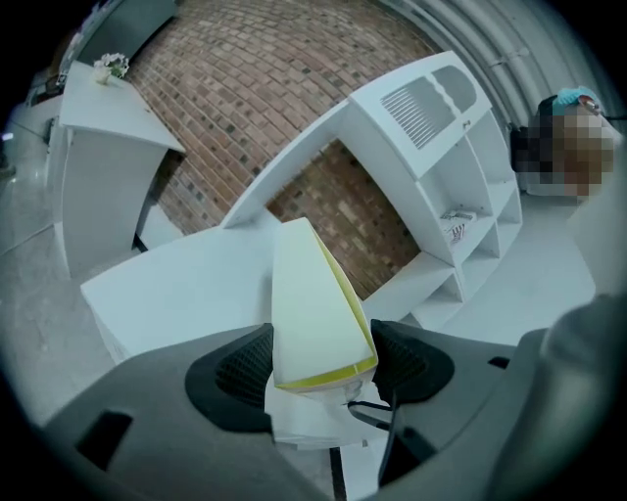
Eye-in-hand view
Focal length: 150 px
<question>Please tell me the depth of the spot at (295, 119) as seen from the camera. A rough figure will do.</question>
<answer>Maybe 0.53 meters.</answer>
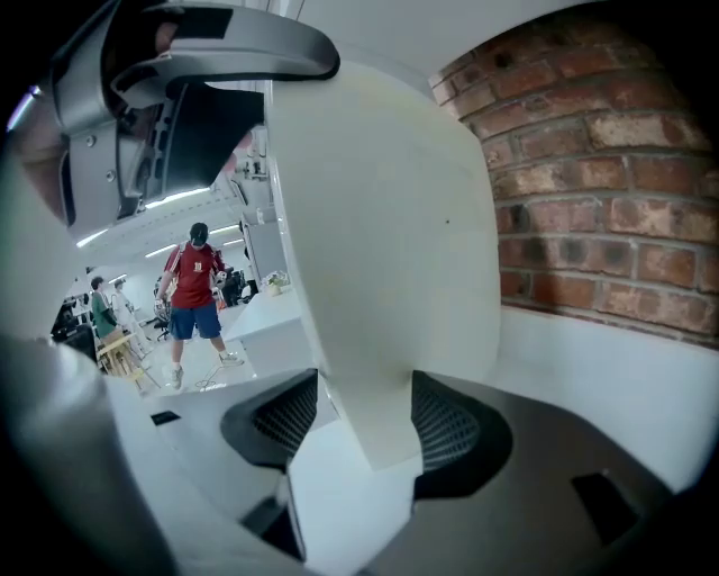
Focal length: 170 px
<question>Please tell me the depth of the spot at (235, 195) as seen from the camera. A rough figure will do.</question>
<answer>Maybe 2.94 meters.</answer>
